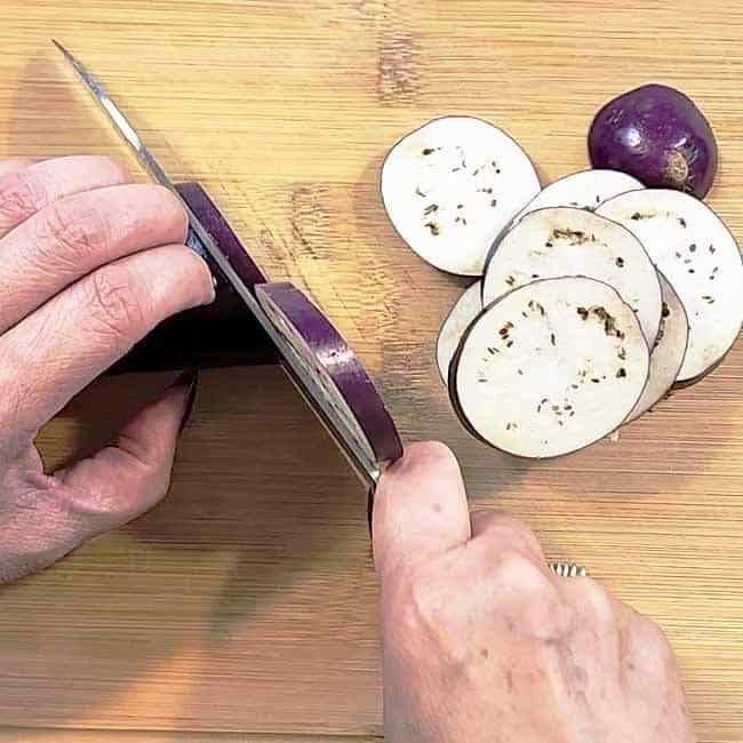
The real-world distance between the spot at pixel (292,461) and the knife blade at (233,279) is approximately 7.6 centimetres.
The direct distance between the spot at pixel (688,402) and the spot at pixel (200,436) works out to 17.0 centimetres.
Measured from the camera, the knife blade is 59.3 centimetres away.
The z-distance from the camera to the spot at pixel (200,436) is 63.5 centimetres.
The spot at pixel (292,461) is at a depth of 63.4 centimetres.
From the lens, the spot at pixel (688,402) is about 63.7 centimetres away.
